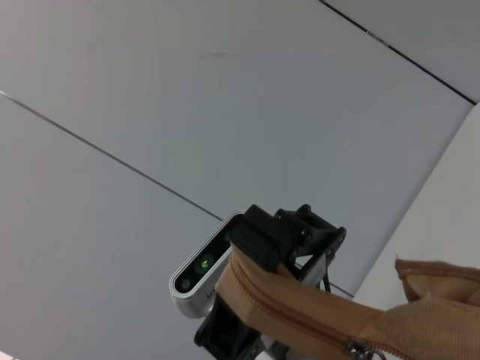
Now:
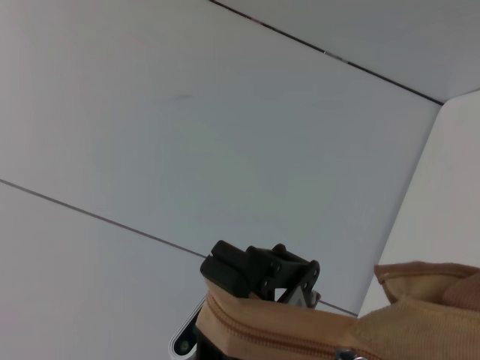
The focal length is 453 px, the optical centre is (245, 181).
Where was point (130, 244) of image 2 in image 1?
[144, 191]
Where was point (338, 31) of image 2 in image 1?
[385, 12]
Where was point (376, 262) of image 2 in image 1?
[379, 249]
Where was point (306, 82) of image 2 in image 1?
[343, 59]
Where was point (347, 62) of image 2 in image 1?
[388, 46]
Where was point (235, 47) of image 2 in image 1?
[277, 12]
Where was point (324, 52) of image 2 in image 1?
[367, 31]
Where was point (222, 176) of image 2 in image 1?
[243, 140]
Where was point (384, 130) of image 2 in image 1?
[411, 121]
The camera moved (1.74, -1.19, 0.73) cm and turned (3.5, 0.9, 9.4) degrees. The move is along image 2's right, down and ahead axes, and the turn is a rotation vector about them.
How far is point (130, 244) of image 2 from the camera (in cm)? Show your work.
Match in image 1: (144, 191)
Lens distortion: small
Without the rotation = (144, 191) rotated by (-3.5, -0.9, -9.4) degrees = (141, 236)
Disparity in x = 141 - 130 = 11 px
Pixels from centre = 141 - 245 = -104 px
Depth = (focal length * move right - pixels from centre * move ahead) / disparity = (453 * 1.74 - (-104) * 0.73) / 11 = (788.22 - (-75.92)) / 11 = 864.14 / 11 = 78.6 cm
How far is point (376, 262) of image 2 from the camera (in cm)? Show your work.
Match in image 1: (379, 249)
Lens distortion: small
Without the rotation = (379, 249) rotated by (-3.5, -0.9, -9.4) degrees = (384, 255)
Disparity in x = 384 - 376 = 8 px, too small to triangulate
Estimated depth: about 82.1 cm
